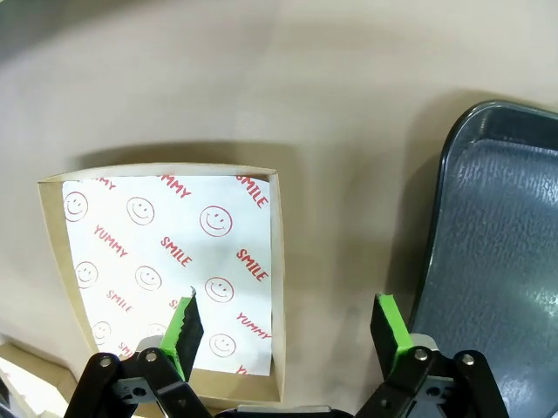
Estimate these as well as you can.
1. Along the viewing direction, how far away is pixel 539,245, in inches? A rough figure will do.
Estimated at 6 in.
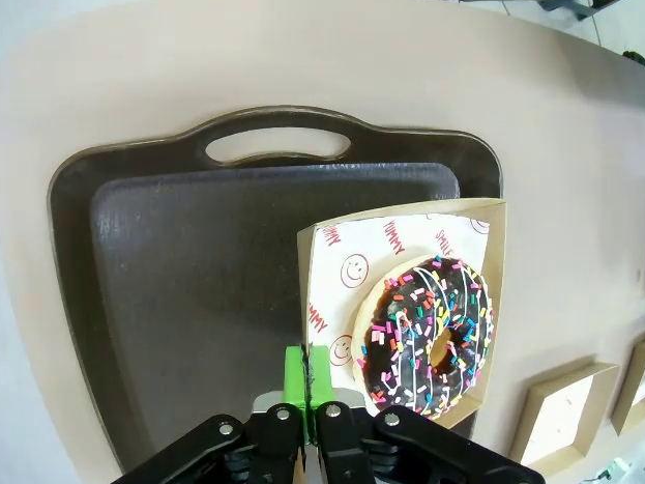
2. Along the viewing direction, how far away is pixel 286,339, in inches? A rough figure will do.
Estimated at 10 in.
